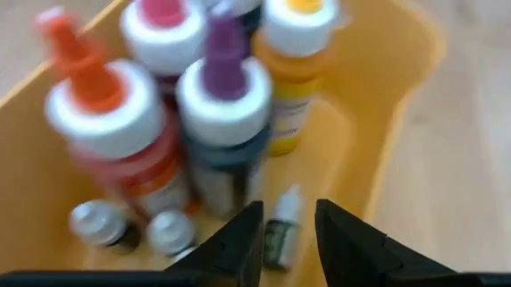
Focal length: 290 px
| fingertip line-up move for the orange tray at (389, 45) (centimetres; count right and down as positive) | 5.8, -6.3 |
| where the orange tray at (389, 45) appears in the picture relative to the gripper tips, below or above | above |
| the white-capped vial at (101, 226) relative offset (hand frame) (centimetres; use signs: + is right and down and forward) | -8.0, 1.2, 0.9 |
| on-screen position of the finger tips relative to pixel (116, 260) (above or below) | above |
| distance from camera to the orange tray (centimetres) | 15.8 |
